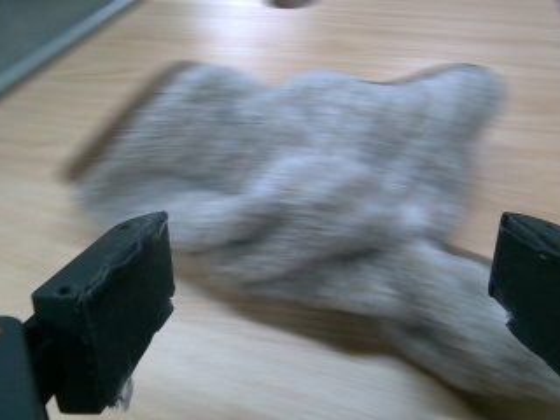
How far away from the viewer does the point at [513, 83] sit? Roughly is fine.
25 cm
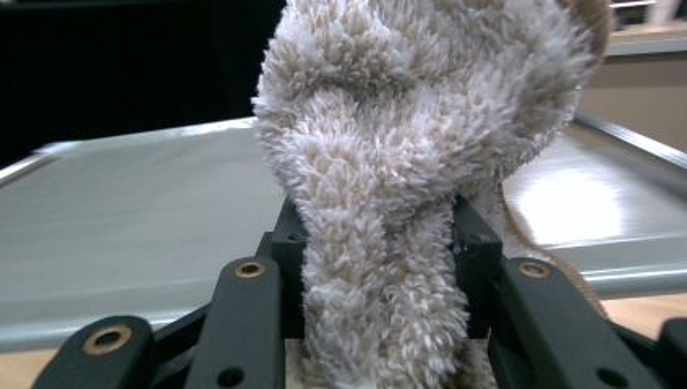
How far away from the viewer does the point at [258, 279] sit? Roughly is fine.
7 cm
